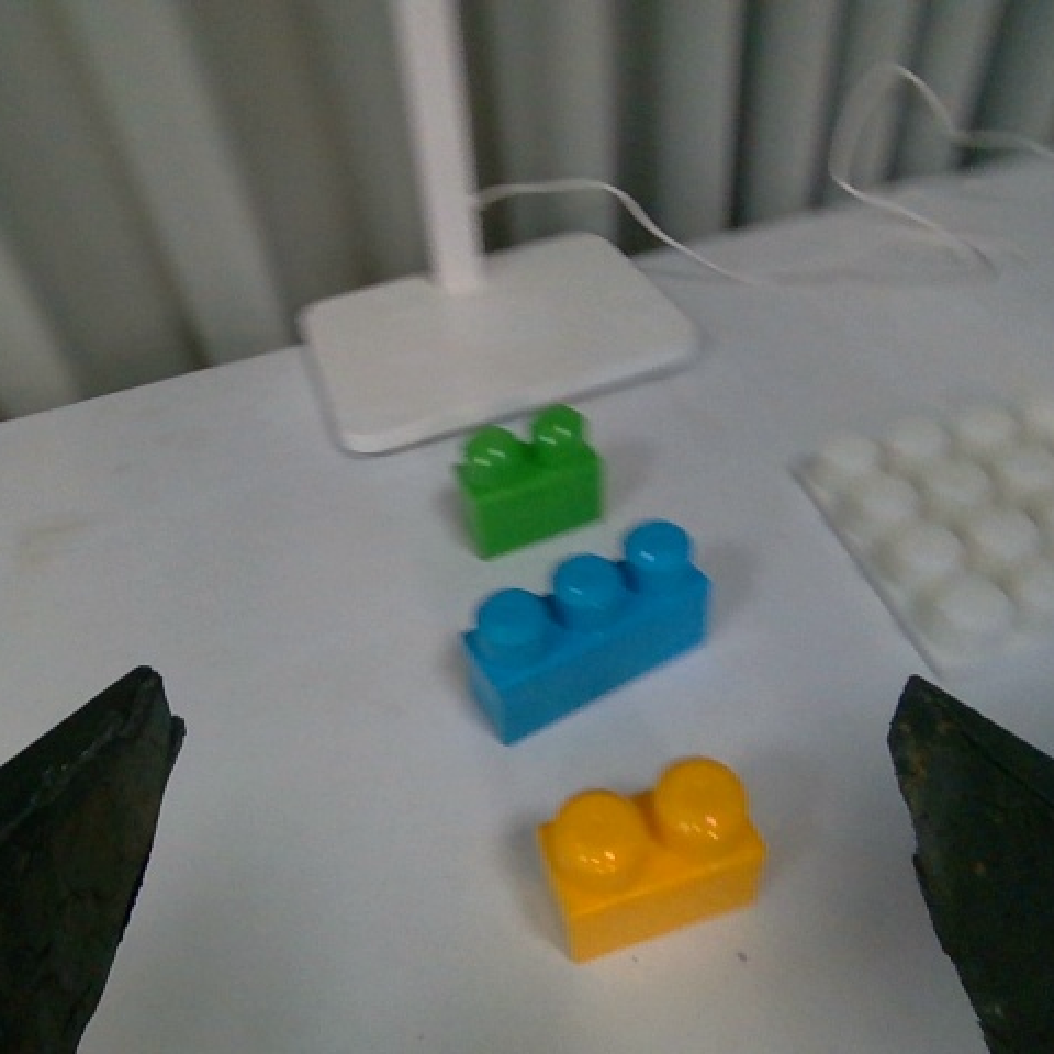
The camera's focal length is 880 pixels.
Query: If you slide a sheet of paper down over the printed photo from its top edge, which of the yellow block at column 653, row 861 or the blue three-stud brick at column 541, row 653 gets hidden first?
Result: The blue three-stud brick
Query: To drag a selection box from the center of the yellow block at column 653, row 861 to the center of the blue three-stud brick at column 541, row 653 in top-origin pixel coordinates, would the y displacement be positive or negative?
Result: Negative
